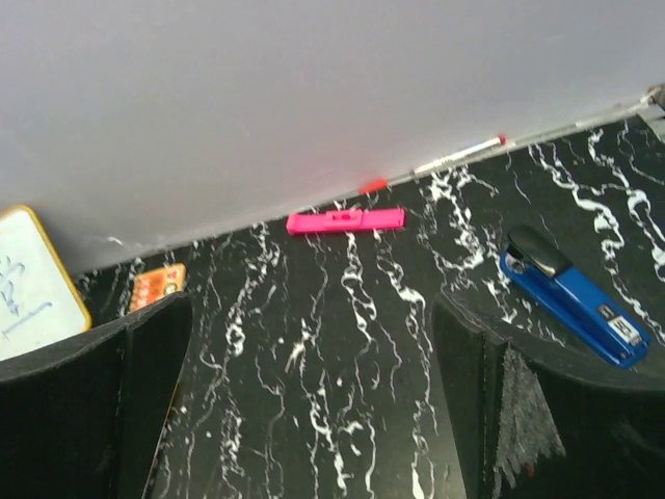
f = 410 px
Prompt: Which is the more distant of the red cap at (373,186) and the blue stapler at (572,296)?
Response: The red cap.

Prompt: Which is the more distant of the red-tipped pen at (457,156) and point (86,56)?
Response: The red-tipped pen at (457,156).

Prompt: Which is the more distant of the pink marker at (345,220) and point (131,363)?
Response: The pink marker at (345,220).

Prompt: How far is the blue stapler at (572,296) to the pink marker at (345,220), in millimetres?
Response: 277 millimetres.

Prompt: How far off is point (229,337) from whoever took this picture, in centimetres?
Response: 50.5 centimetres.

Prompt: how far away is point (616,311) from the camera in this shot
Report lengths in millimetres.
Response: 341 millimetres.

